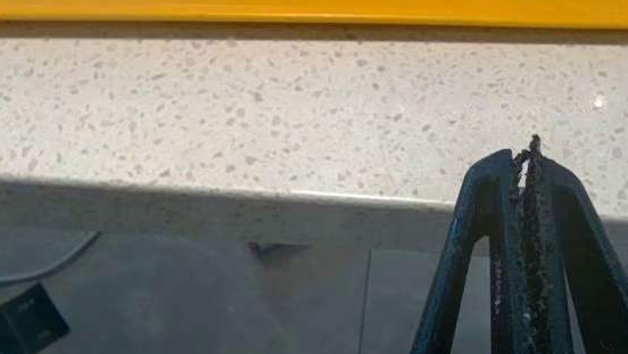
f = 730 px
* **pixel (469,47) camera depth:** 0.306 m
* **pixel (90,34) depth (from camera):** 0.322 m
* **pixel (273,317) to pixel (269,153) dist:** 0.907 m
